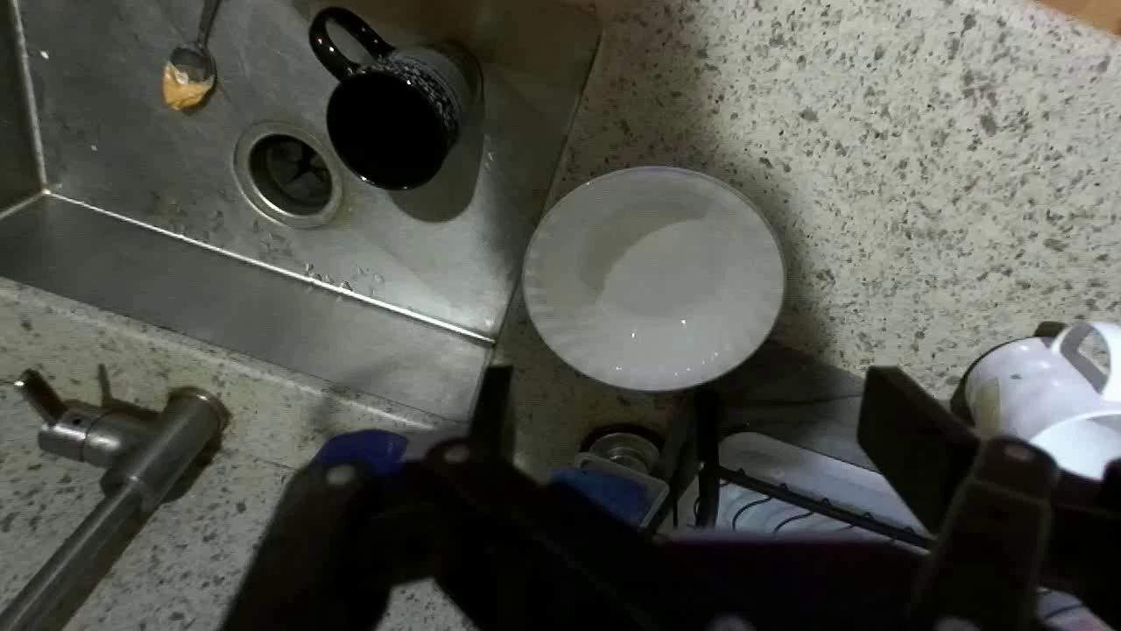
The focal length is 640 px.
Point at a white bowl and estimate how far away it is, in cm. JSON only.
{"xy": [652, 274], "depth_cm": 48.2}
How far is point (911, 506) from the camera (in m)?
0.137
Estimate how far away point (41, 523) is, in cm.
57.2
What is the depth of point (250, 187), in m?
0.628
